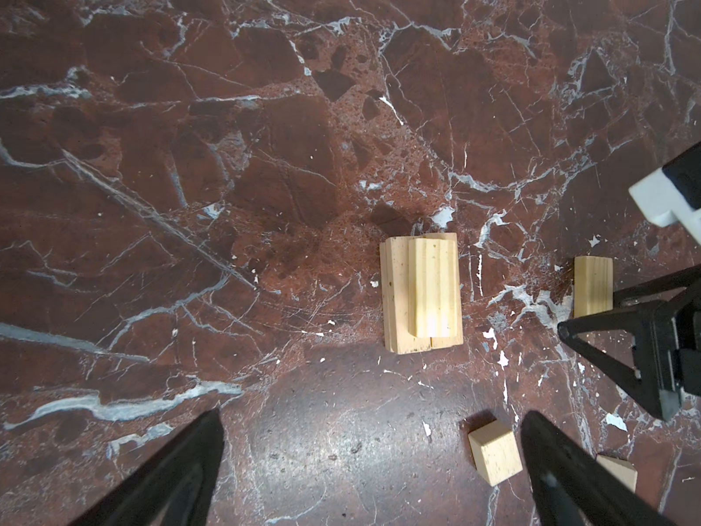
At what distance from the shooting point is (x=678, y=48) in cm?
29.6

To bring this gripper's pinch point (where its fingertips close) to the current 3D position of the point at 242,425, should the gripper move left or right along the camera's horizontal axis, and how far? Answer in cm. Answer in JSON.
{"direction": "left", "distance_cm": 7.9}

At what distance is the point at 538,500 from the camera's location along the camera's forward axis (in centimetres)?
8.0

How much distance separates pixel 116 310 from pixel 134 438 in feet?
0.250

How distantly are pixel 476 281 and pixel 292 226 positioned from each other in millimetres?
155

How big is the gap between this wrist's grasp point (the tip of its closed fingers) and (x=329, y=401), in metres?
0.133

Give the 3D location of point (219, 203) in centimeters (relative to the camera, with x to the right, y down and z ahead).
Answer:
(-9.0, -3.9, 21.5)

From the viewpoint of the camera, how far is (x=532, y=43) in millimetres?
265

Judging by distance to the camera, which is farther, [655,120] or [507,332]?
[655,120]

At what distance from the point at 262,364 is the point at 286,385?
2.2 centimetres

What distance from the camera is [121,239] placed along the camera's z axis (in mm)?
204

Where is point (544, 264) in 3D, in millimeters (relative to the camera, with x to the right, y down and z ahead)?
(176, 1, 253)

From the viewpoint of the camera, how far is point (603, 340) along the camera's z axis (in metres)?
0.258

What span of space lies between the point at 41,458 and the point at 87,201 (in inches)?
5.74

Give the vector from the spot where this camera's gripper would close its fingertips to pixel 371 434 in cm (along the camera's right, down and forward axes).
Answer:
(0.9, 6.9, 12.7)

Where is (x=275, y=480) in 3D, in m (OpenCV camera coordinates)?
(-0.051, 0.140, 0.209)

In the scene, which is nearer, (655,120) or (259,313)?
(259,313)

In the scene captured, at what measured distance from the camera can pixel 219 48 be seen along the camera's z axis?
221 mm

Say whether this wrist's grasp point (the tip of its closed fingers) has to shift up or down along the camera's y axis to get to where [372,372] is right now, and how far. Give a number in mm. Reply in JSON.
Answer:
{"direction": "down", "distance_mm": 27}

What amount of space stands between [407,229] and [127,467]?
0.780ft

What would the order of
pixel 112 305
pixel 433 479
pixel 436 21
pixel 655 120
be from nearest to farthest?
1. pixel 112 305
2. pixel 433 479
3. pixel 436 21
4. pixel 655 120

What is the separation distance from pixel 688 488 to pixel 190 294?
0.482m

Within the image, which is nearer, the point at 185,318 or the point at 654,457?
the point at 185,318

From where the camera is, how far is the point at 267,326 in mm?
215

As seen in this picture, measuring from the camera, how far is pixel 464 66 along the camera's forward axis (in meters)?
0.252

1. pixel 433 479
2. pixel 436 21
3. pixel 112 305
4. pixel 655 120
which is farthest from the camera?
pixel 655 120

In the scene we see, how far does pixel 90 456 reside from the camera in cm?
19.5
